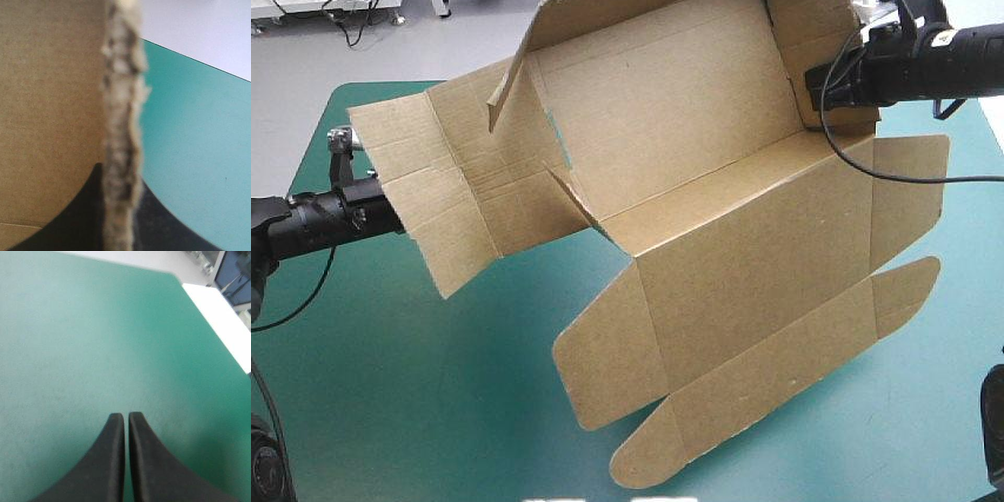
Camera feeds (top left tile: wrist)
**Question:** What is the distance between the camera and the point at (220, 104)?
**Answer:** Around 533 millimeters.

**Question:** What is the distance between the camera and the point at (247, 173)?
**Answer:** Around 461 millimeters.

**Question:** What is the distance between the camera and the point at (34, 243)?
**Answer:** Around 61 millimeters.

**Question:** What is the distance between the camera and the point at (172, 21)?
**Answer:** Around 620 millimeters.

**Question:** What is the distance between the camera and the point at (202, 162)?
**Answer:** Around 476 millimeters.

